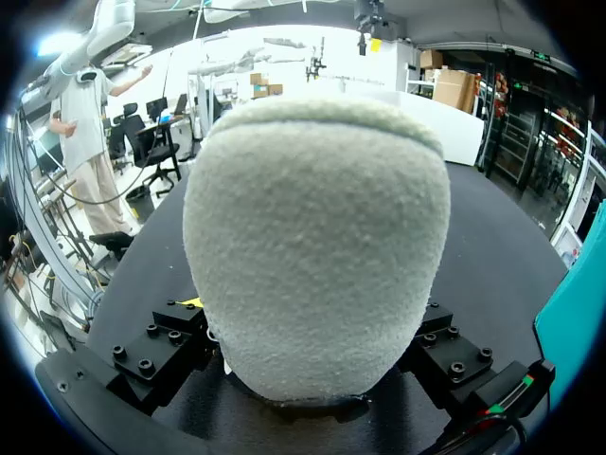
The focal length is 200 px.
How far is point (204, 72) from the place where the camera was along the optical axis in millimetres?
1248

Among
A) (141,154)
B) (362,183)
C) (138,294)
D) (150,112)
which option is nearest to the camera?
(362,183)

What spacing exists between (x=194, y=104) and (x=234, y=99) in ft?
7.639

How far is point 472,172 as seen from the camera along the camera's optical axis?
373mm

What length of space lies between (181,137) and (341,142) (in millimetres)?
2700

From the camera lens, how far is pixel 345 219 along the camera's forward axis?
0.121 ft

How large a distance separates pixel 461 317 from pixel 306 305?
0.146m

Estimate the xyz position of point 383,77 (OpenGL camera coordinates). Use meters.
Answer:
(1.820, 3.348, -3.420)

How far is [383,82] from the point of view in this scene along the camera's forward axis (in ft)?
11.511

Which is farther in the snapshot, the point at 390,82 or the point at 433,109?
the point at 390,82

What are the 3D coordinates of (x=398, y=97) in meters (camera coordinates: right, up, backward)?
(0.189, 0.255, -0.314)

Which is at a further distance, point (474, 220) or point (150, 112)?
point (150, 112)

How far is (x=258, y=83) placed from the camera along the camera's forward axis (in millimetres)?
3216

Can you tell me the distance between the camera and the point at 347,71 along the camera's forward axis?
3326 mm

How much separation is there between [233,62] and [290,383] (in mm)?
1965

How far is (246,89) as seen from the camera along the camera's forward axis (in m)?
3.435

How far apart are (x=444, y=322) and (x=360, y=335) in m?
0.049

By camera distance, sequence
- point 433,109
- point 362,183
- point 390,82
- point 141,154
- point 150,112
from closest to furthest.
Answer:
point 362,183 → point 433,109 → point 141,154 → point 150,112 → point 390,82

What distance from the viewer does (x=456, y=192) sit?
0.267 metres

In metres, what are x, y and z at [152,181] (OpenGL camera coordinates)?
(-1.737, 0.483, -1.783)

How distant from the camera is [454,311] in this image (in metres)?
0.111

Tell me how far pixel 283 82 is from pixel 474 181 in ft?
13.493

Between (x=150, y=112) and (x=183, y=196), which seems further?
(x=150, y=112)
